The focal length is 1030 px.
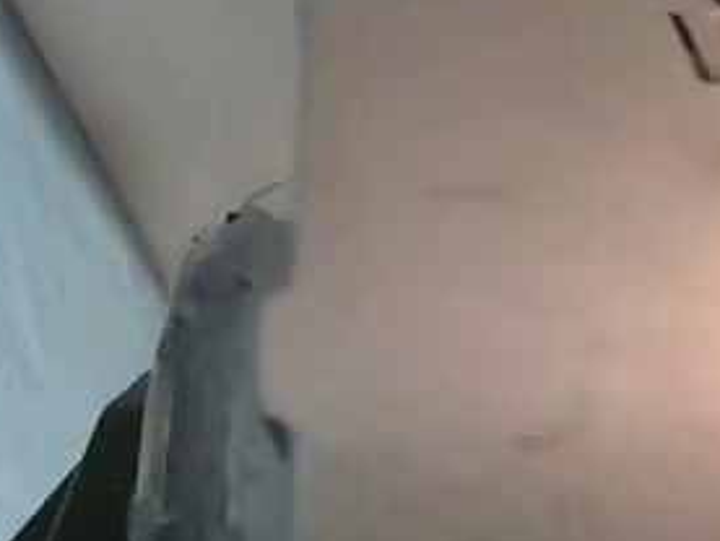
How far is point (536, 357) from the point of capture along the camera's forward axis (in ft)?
0.212

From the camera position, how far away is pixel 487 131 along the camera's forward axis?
0.071 meters

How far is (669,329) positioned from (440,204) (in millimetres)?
17

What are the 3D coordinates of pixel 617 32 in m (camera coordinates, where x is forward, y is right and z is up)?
(0.075, 0.019, 0.017)

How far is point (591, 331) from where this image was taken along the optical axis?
0.212 ft

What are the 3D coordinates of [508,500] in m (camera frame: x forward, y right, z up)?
(0.062, 0.009, -0.014)

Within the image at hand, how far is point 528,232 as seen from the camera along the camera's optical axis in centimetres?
6.7

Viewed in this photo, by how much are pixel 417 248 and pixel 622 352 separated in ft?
0.048

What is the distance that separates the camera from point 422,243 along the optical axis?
68 millimetres

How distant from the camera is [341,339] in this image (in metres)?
0.066

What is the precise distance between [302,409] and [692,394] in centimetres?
2.4

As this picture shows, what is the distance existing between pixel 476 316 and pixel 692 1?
1.23 inches

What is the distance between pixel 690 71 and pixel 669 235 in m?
0.013

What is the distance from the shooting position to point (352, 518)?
0.063 m

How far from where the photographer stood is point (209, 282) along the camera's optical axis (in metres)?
0.075

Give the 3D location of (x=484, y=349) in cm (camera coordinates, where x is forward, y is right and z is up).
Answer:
(6.5, 0.8, -0.5)

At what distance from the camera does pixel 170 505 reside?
68 mm

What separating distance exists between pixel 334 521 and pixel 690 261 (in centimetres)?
2.8
